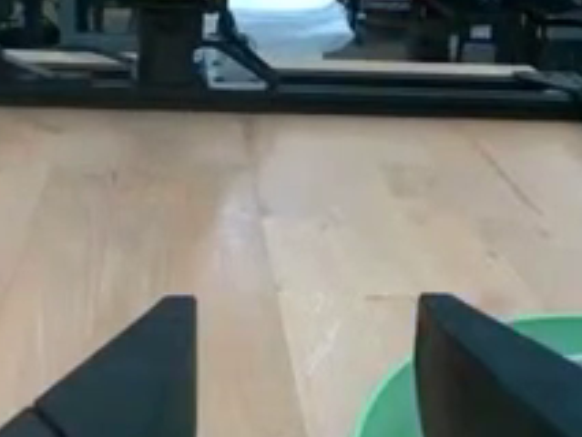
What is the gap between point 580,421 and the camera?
0.242 feet

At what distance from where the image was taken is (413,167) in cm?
65.1

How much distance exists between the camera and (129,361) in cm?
8.3

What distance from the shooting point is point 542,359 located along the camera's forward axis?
8.7cm

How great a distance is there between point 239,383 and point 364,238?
17.0cm

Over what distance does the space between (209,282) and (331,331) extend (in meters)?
0.074

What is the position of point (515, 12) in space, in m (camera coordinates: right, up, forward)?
(0.643, 0.600, 2.567)

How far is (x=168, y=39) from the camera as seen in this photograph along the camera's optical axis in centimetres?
69.8

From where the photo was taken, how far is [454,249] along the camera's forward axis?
0.531 meters

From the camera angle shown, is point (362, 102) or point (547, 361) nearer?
point (547, 361)

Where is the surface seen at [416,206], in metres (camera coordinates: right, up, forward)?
(0.081, 0.009, 0.584)

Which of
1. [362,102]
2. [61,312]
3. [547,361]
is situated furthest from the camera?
[362,102]

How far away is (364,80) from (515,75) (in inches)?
5.55

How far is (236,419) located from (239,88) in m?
0.406

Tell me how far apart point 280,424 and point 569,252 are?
254 millimetres

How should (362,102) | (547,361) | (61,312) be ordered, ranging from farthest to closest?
(362,102) > (61,312) > (547,361)

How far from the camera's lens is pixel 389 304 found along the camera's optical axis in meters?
0.466

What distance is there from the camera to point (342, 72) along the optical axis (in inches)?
30.83

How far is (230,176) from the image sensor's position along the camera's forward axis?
0.604 metres

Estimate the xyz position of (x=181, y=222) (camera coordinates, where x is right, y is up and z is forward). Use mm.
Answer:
(-67, -2, 530)

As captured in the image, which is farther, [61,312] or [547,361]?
[61,312]
